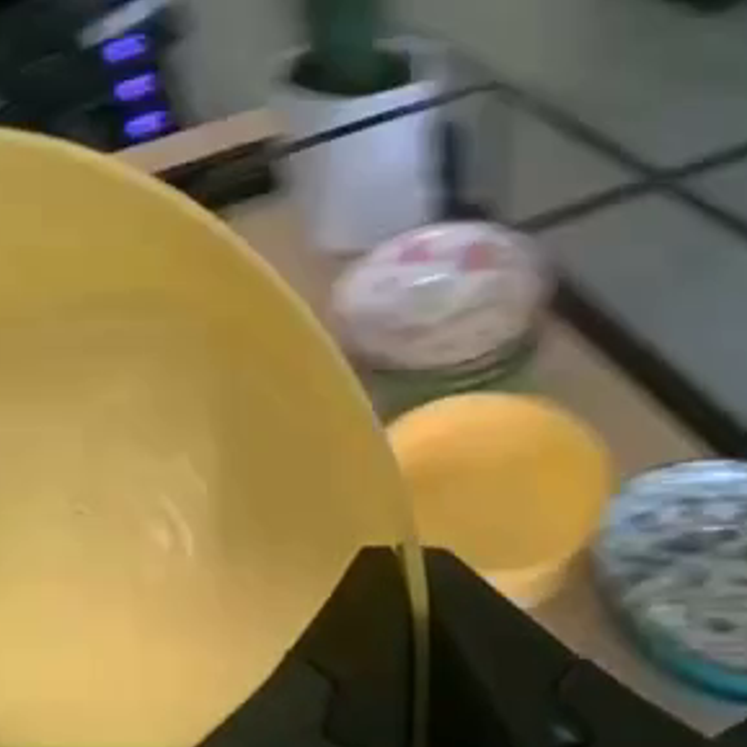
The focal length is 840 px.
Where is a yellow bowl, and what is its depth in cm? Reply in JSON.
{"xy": [505, 463], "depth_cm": 42.3}
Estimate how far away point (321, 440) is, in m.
0.13
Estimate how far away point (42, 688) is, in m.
0.15
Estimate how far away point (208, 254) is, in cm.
11.8
